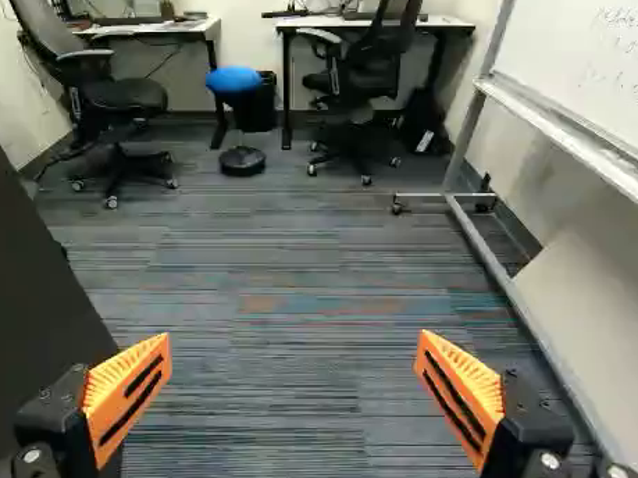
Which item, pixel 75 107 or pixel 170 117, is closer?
pixel 75 107

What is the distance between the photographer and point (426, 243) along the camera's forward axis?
5.671ft

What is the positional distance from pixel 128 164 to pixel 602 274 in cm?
240.7

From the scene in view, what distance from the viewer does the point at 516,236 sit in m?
1.75

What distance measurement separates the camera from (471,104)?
64.11 inches

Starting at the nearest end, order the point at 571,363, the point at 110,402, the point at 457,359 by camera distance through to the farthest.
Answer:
the point at 110,402, the point at 457,359, the point at 571,363

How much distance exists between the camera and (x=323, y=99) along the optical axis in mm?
2146

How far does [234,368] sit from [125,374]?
42.56 inches

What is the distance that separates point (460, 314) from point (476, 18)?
191.7cm

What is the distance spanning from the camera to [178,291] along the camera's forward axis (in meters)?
1.38

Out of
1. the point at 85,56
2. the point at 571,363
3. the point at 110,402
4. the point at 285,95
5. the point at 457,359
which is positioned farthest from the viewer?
the point at 285,95

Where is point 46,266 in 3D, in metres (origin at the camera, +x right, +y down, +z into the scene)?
(-0.621, 0.060, 0.685)

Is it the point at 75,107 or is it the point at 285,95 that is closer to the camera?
the point at 75,107

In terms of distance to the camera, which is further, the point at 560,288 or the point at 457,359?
the point at 560,288

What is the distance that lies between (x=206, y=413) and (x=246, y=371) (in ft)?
0.61

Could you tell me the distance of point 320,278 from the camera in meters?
1.50

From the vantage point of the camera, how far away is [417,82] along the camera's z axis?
9.385 ft

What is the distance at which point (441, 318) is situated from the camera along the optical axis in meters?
1.35

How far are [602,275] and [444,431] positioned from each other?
693 millimetres

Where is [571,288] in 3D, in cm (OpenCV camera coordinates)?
(86.1, 17.4, 121.1)

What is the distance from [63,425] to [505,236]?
1.99 m

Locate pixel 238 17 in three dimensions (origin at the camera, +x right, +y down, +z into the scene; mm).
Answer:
(-616, -1651, 2558)

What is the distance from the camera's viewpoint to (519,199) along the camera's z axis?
5.797ft
